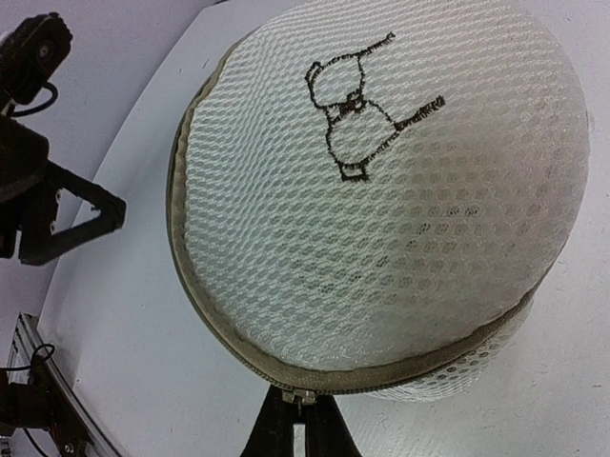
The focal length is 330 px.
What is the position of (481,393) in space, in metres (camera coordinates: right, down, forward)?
(0.116, 0.104, 0.167)

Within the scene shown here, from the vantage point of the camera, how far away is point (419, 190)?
7.6 centimetres

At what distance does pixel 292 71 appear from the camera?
115 millimetres

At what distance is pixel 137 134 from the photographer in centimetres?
46.1

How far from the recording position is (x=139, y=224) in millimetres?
372

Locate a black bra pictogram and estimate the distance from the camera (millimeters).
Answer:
(357, 119), 91 millimeters

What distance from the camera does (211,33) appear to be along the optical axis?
48.8 centimetres

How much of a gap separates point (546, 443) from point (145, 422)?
34.4cm

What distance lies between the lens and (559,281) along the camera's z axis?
167 mm

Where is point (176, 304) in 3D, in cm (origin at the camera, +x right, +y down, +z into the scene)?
(-11.9, 7.3, 29.9)

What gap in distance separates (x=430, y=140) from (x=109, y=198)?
0.161 m

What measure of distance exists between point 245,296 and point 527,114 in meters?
0.092

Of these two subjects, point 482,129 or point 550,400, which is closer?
point 482,129

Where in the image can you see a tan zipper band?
(190,286)

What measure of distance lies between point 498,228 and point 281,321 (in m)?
0.059

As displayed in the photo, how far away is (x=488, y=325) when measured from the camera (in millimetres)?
61

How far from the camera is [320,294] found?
3.22 inches

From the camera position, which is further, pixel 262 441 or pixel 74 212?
pixel 74 212

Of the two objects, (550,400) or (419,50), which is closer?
(419,50)
